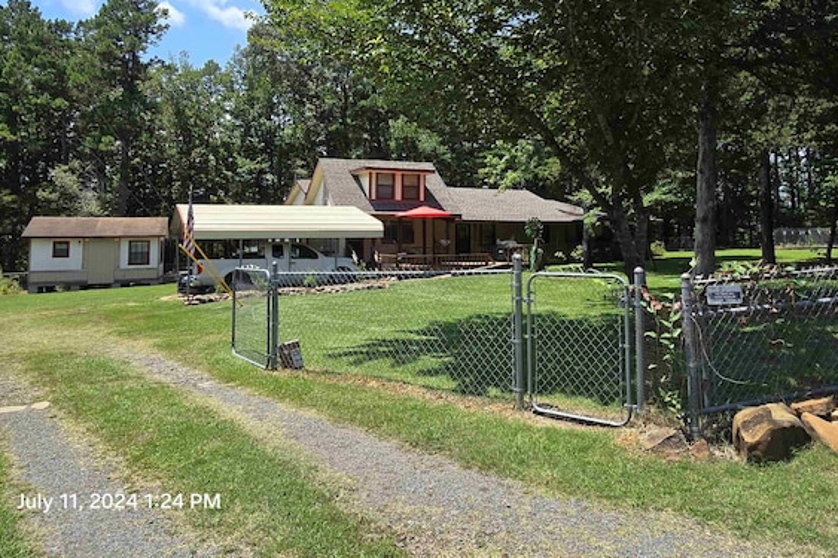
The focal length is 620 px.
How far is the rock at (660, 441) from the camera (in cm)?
443.0
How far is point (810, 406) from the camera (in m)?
4.848
